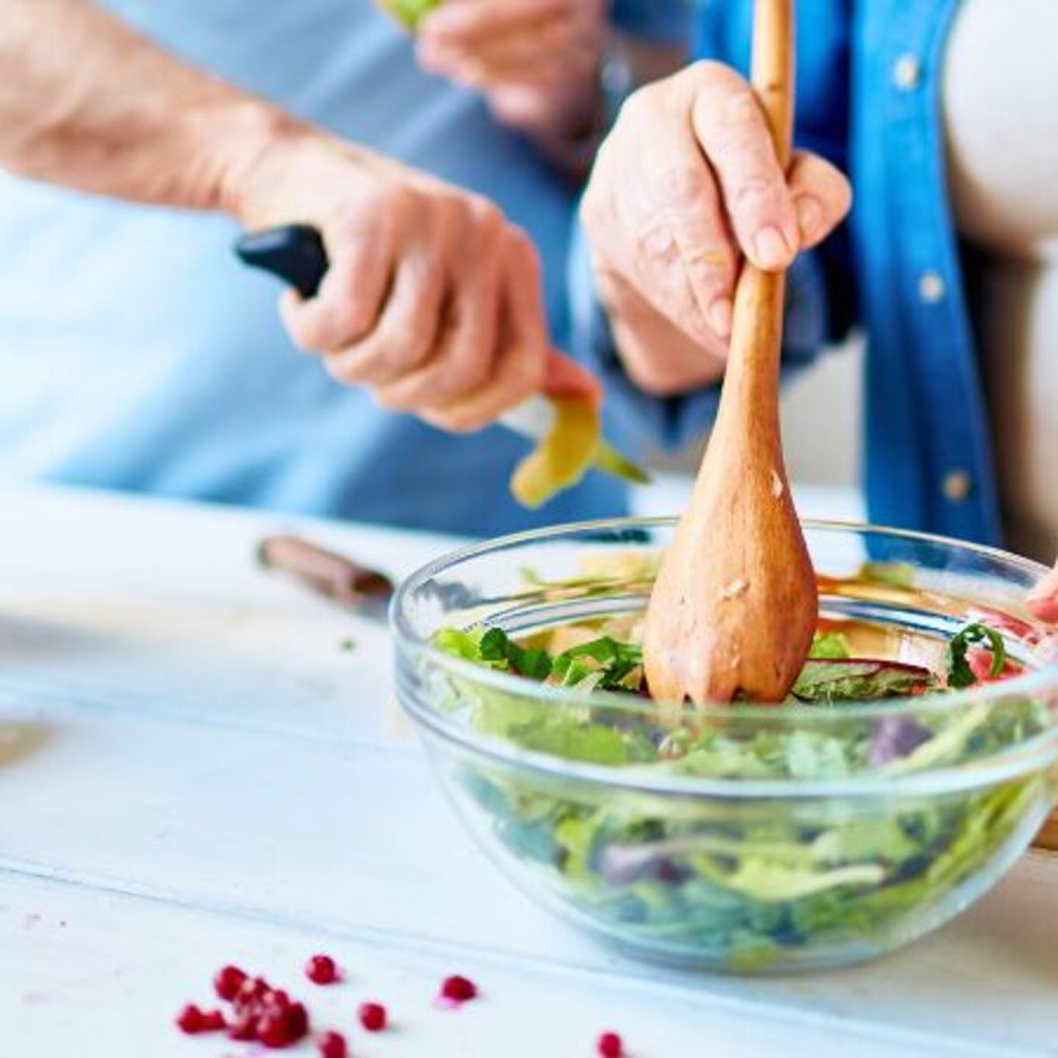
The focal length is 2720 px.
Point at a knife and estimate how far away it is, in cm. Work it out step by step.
Pixel: (309, 275)
Edges: (247, 234), (647, 484)
Size in pixels = sqrt((647 - 247)**2 + (484 - 234)**2) = 472 px
Real size ~ 18.0 cm
Distance = focal length * real size / size in pixels = 2720 * 18.0 / 472 = 103.7 cm
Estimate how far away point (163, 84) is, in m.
1.137
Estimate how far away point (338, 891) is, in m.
0.853
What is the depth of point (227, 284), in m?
1.389
